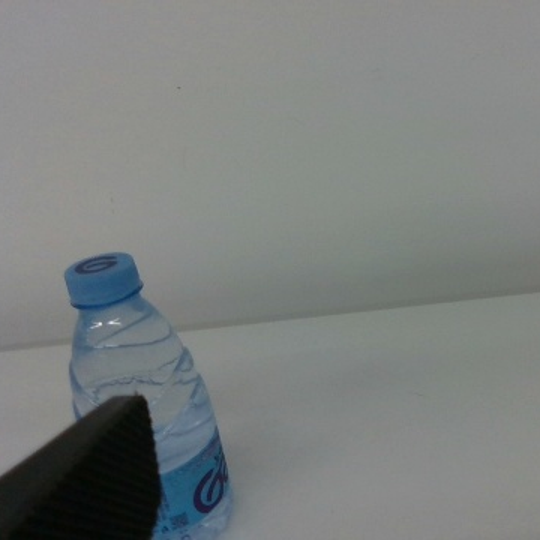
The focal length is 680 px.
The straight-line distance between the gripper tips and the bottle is 236 millimeters.
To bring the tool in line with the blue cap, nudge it left.
